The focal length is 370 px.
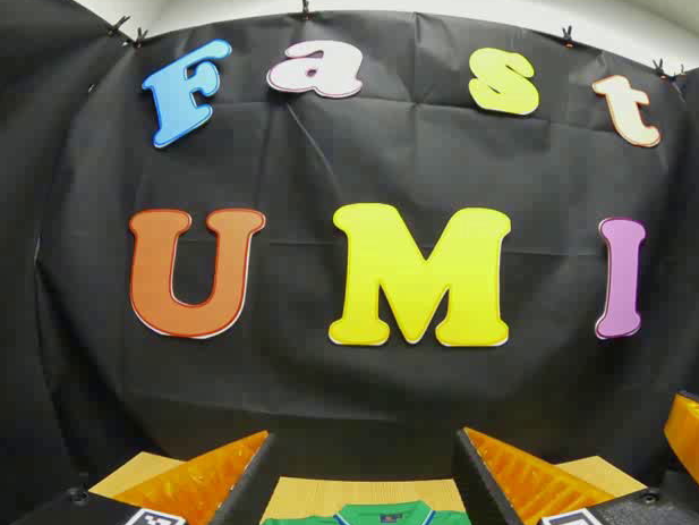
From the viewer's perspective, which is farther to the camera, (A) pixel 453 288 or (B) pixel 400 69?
(B) pixel 400 69

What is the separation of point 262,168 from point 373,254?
29.8 cm

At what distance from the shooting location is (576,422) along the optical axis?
22.60 inches

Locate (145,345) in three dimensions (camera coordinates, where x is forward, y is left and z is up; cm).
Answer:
(62.7, 41.2, -17.7)

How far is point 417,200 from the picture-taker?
0.666 meters

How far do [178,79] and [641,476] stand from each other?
1.613 m

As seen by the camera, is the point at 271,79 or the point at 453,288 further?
the point at 271,79

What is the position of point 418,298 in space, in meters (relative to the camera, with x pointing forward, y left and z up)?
(0.629, -0.122, -0.072)

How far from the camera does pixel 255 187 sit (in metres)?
0.685

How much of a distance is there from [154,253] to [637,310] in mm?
1021

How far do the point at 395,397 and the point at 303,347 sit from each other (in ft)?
0.643

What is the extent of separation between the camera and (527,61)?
0.719 m

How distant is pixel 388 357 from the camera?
2.015 ft

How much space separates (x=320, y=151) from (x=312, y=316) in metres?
0.364

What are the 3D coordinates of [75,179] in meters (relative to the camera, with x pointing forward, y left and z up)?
(0.658, 0.651, 0.237)

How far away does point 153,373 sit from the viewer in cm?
61.8

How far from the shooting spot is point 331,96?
2.339 feet

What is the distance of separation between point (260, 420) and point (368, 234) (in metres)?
0.442

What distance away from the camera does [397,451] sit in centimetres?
59.4

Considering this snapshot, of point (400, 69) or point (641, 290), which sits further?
point (400, 69)

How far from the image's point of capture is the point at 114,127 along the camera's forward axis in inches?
27.57
